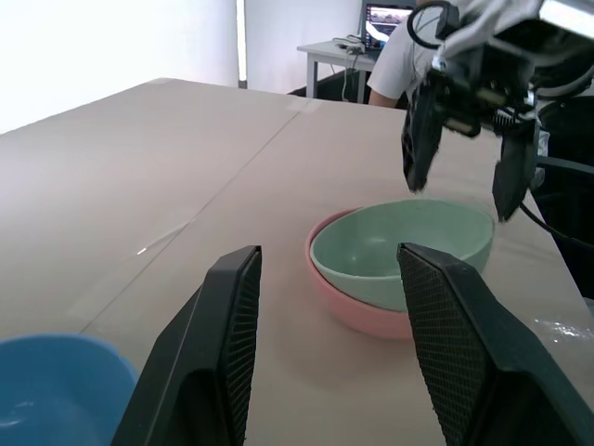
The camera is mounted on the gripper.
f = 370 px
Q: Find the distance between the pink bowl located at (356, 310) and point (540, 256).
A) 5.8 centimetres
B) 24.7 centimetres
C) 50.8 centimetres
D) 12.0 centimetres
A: B
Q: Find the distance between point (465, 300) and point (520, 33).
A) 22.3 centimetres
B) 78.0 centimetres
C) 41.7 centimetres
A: A
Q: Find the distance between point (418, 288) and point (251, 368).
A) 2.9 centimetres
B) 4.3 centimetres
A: B
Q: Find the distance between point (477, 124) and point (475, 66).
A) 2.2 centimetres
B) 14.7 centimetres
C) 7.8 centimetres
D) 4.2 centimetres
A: D
